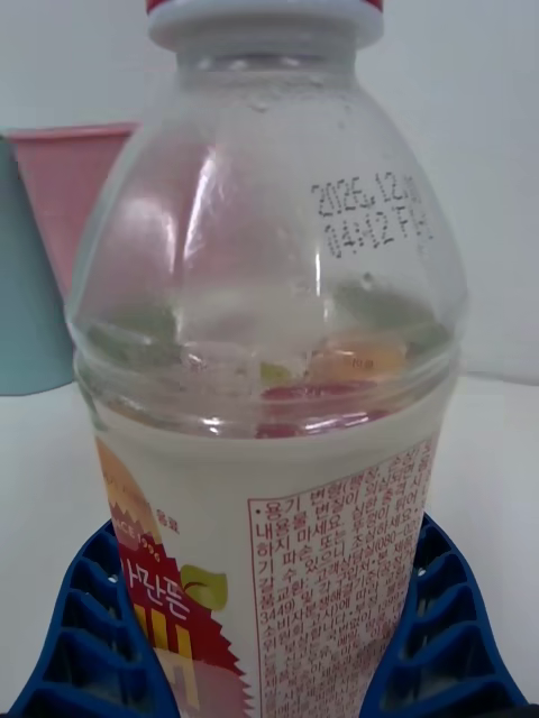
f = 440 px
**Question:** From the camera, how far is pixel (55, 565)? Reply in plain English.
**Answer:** Depth: 26.1 cm.

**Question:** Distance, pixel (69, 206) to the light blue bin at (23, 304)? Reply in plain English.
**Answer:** Roughly 14.1 cm in a straight line.

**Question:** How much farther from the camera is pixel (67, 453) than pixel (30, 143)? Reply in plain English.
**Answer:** About 8.1 cm.

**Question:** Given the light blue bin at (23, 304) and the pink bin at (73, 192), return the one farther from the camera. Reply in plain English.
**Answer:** The light blue bin is further.

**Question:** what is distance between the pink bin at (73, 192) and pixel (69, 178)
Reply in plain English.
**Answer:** Straight line: 0.8 cm.

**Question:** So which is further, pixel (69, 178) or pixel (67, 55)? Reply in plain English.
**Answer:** Pixel (67, 55) is the more distant one.

